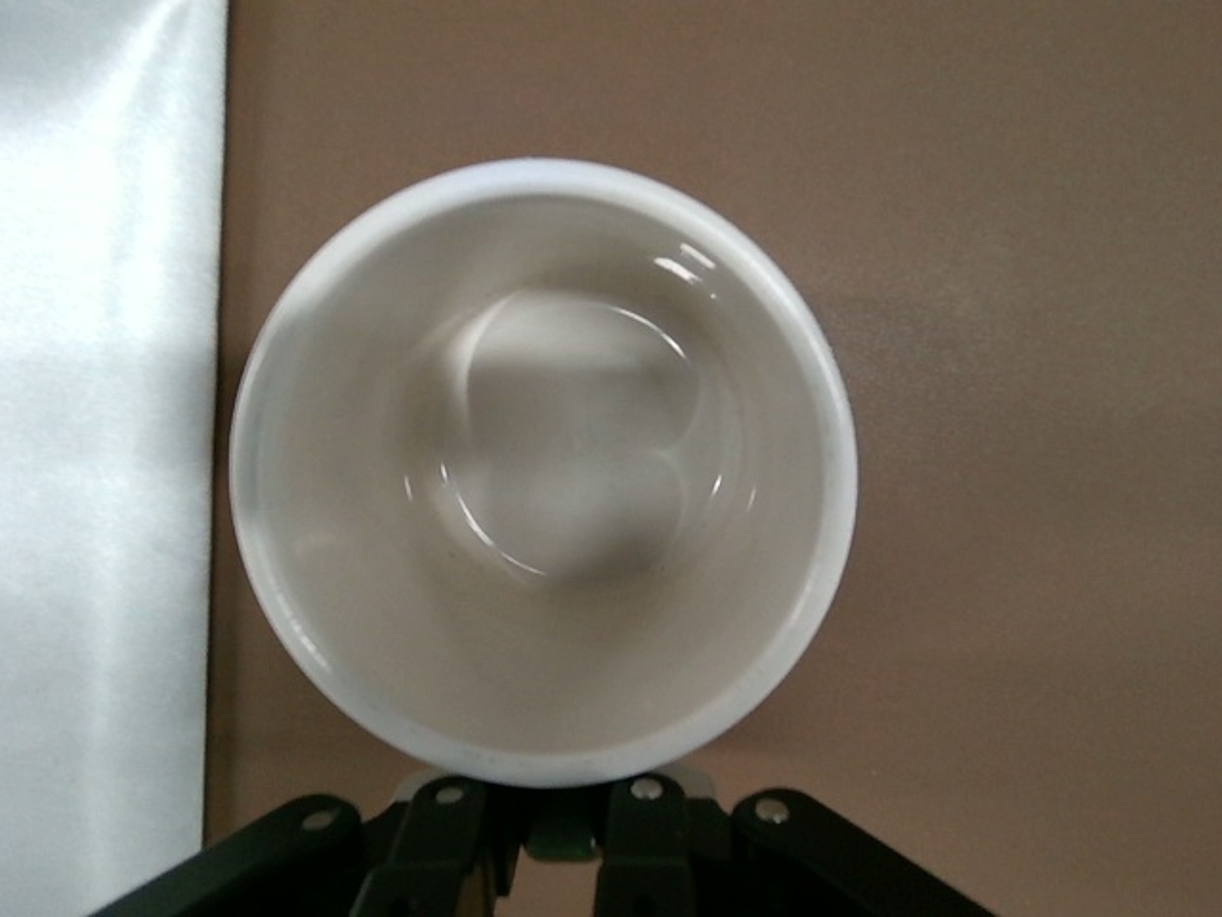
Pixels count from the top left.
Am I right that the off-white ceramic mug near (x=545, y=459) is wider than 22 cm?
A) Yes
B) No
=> B)
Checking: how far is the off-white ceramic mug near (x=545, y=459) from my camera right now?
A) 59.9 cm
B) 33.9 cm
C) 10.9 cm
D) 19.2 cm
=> D)
